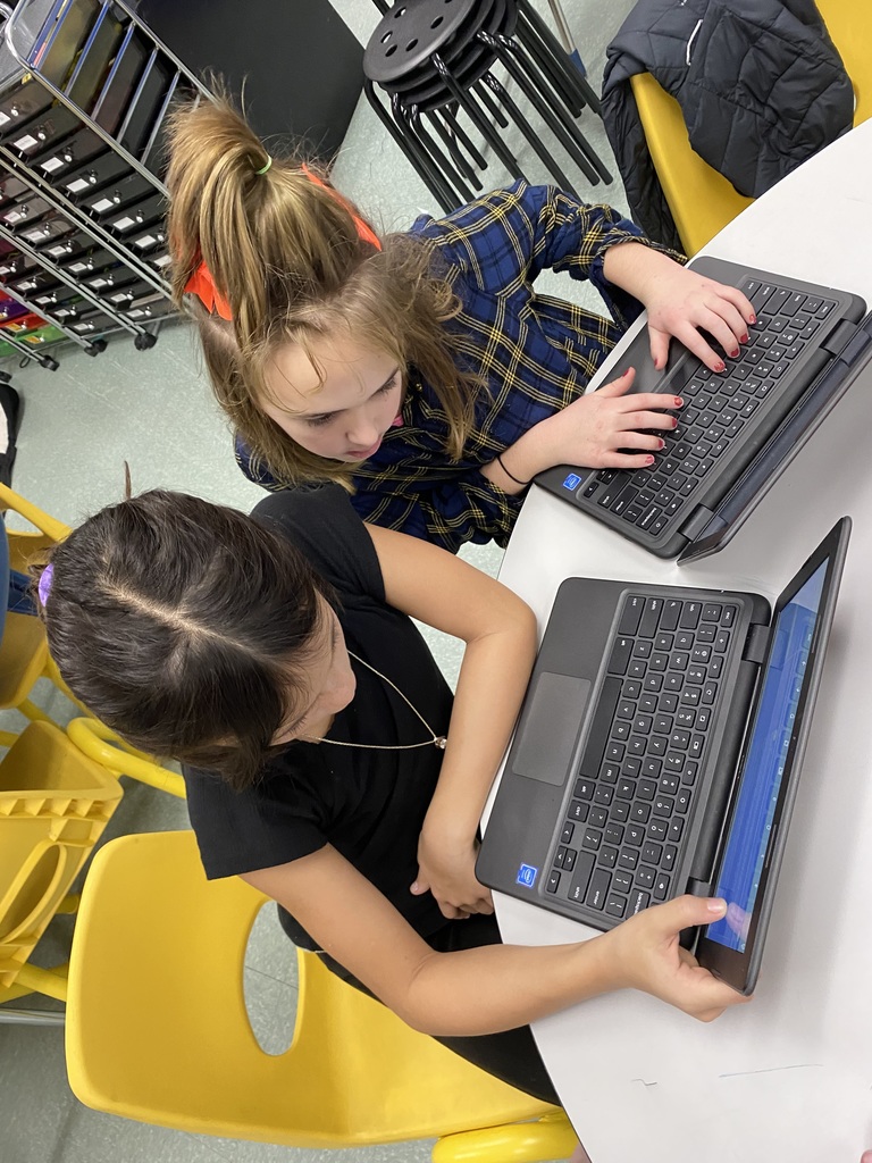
Operator: The laptop keyboard located at column 642, row 755 length?
Robot: roughly 0.244 m
Operator: Compared to 0.1 m, is the orange hair bow wider? Answer yes or no.
Robot: yes
Operator: Estimate the camera's range to the thin gold necklace.
Robot: roughly 1.159 m
Operator: Camera-to-black laptop located at column 665, row 752 range?
Robot: roughly 1.008 m
Operator: How far back from the lens is the orange hair bow?
Robot: roughly 1.092 m
